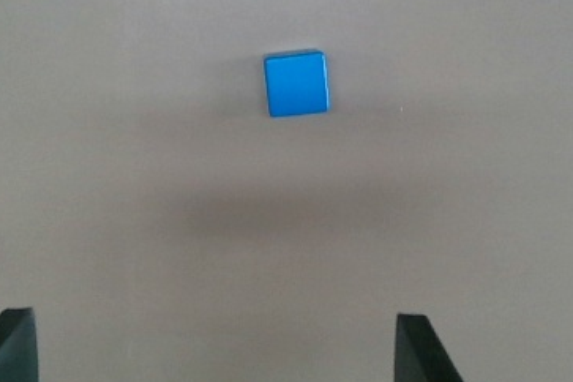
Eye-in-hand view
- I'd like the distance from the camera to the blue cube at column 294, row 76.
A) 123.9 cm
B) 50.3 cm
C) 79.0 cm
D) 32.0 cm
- B
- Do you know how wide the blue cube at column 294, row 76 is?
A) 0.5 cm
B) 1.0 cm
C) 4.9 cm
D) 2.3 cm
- C
